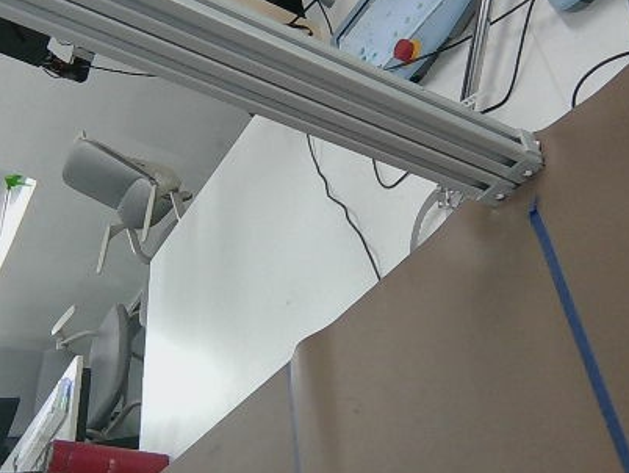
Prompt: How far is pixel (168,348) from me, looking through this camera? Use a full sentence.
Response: The camera sees pixel (168,348) at a depth of 61.6 inches.

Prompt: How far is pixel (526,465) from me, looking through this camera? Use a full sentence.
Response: The camera sees pixel (526,465) at a depth of 21.3 inches.

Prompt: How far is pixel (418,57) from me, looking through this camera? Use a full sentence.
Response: The camera sees pixel (418,57) at a depth of 37.4 inches.

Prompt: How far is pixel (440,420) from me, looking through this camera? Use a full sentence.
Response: The camera sees pixel (440,420) at a depth of 24.9 inches.

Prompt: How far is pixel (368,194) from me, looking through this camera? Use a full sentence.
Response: The camera sees pixel (368,194) at a depth of 40.5 inches.

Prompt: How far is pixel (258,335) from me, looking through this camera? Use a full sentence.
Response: The camera sees pixel (258,335) at a depth of 47.7 inches.

